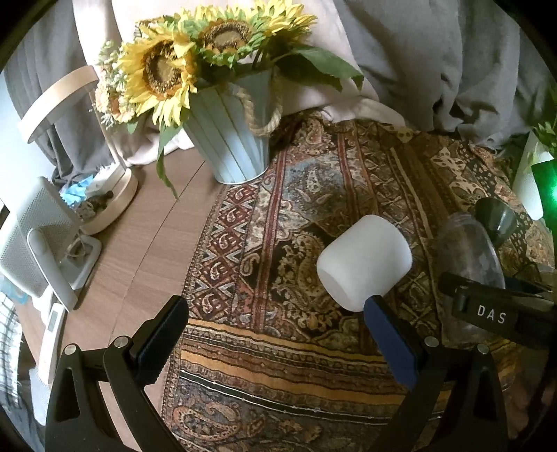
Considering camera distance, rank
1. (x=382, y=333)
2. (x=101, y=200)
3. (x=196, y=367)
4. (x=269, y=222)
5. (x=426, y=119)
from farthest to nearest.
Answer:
(x=101, y=200) > (x=426, y=119) > (x=269, y=222) > (x=196, y=367) > (x=382, y=333)

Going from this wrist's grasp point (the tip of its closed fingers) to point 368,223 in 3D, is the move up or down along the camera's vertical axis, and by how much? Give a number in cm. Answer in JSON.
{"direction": "up", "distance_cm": 4.5}

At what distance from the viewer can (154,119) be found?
158 mm

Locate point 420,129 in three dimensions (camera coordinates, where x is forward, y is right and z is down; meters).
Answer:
(0.314, 0.288, -0.213)

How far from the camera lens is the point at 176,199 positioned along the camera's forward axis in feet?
1.068

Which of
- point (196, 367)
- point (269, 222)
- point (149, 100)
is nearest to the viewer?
point (149, 100)

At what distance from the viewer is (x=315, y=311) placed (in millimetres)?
189

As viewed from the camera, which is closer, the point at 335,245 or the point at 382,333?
the point at 382,333

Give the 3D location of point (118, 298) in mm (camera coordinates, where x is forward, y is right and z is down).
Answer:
(226, -217, 87)

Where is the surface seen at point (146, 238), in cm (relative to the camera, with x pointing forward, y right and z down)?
(28.4, -19.7, 0.4)

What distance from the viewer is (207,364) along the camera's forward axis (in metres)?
0.169

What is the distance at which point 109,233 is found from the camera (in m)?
0.311

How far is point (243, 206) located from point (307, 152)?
0.517 feet

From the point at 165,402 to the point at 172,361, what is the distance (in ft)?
0.159

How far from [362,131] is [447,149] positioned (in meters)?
0.193

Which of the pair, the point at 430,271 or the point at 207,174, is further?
the point at 207,174

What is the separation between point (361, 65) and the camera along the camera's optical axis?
0.936 ft

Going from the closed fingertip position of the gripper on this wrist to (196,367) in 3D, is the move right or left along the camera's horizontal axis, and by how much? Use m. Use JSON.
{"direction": "left", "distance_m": 0.076}

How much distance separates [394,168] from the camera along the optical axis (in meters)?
0.298

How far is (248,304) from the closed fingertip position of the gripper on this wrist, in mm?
83

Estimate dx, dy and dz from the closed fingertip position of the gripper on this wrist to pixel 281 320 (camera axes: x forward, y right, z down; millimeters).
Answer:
(59, 6, 45)

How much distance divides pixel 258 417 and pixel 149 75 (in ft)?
1.056

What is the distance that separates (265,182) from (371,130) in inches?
9.51

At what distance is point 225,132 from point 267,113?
0.060 metres

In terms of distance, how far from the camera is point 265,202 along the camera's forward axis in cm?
28.4

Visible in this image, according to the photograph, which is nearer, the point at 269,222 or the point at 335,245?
the point at 335,245

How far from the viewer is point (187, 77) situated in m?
0.119
